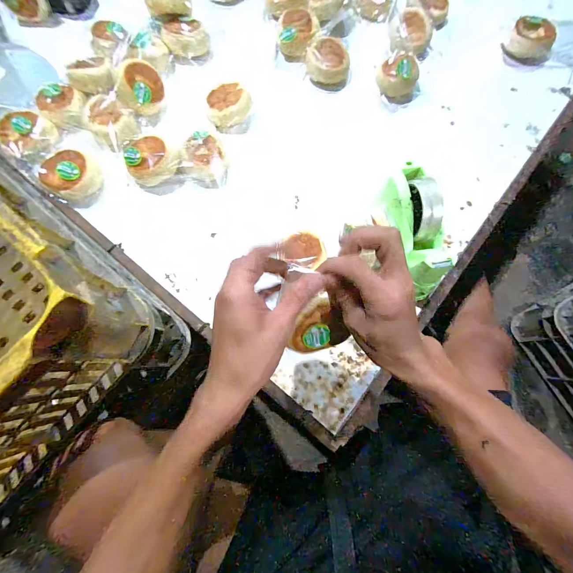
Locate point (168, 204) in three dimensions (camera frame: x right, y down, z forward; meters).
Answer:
(-0.219, -0.152, 0.535)

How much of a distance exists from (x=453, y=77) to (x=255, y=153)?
0.470 meters

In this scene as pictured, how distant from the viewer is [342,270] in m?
0.233

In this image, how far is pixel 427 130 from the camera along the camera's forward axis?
0.595 metres

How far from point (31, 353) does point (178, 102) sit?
0.575m

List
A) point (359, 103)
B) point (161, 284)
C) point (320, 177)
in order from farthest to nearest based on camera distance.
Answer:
point (359, 103)
point (320, 177)
point (161, 284)

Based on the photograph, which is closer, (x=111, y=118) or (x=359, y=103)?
(x=111, y=118)

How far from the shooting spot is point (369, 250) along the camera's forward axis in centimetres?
24.0

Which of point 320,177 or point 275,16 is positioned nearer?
point 320,177

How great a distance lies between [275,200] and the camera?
54.0 centimetres

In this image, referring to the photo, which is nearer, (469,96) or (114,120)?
(114,120)

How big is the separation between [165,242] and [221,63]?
1.386 ft

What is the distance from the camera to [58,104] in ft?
1.767

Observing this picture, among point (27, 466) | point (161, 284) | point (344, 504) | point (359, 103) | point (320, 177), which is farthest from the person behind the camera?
point (359, 103)

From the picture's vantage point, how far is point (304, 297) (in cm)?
23.8

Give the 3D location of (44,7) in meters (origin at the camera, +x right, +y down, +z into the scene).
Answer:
(-0.539, -0.620, 0.643)

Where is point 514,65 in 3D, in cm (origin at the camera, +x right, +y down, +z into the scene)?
(50.6, -49.2, 64.1)

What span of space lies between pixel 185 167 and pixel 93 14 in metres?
0.569

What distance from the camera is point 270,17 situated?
0.645 metres

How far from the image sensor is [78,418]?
0.308 m

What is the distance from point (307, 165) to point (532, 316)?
2.116 feet

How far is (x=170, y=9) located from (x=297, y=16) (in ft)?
0.866

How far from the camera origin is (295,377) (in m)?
0.457
